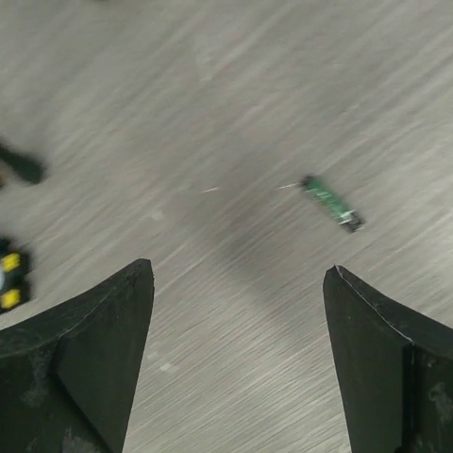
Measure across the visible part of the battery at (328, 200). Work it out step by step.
True span ≈ 4.5 cm
Edges: (304, 177), (359, 229)
Apparent span = √((359 - 304)² + (229 - 177)²) = 76 px
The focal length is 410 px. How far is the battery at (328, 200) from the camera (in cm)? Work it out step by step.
Depth = focal length · true span / apparent span = 410 · 4.5 / 76 = 24.3 cm
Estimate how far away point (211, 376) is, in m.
0.27
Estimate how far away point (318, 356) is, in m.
0.26
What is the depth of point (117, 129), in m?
0.27
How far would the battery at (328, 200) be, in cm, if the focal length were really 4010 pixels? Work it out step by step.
Depth = focal length · true span / apparent span = 4010 · 4.5 / 76 = 237.4 cm
